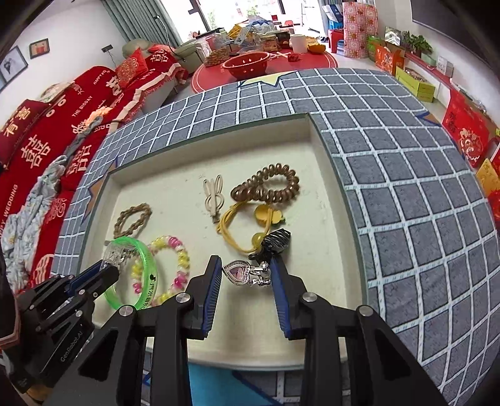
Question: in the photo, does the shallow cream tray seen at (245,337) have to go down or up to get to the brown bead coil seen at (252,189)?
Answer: Up

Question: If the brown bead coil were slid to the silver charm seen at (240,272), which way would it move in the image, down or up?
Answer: Down

